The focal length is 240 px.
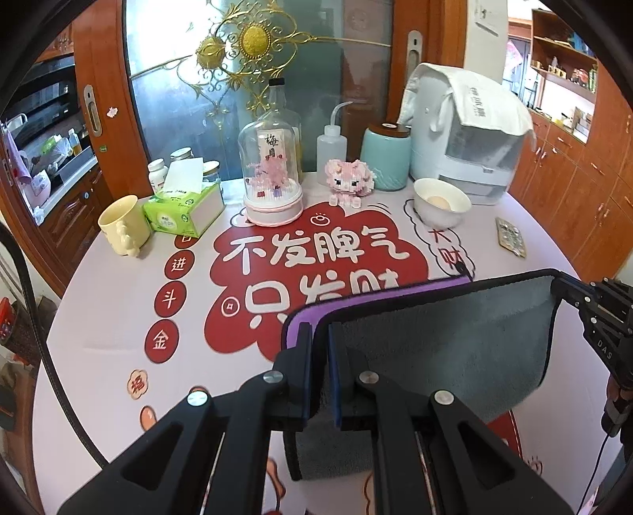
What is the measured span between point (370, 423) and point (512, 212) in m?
0.685

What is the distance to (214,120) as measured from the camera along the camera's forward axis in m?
0.463

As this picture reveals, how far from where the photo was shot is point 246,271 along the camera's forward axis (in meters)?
0.343

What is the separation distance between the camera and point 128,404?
0.197m

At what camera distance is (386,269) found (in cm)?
34.7

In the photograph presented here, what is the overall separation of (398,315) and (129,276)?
424mm

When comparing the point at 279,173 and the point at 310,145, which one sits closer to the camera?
the point at 279,173

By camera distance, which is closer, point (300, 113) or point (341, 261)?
point (341, 261)

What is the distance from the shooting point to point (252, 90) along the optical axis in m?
0.416

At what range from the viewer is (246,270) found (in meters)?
0.344

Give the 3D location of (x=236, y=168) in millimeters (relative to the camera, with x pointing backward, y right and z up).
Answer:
(-549, -196, 249)

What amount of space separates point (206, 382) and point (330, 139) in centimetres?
45.8

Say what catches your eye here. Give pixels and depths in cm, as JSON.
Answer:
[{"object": "table", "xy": [119, 309], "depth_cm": 28.9}]

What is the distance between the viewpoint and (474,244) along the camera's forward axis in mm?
387

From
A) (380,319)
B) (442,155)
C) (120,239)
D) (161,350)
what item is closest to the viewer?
(380,319)

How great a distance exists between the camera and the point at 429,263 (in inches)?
13.98

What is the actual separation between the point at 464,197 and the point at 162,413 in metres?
0.580

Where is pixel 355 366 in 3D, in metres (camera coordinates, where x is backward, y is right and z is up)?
(-0.083, 0.015, -0.035)
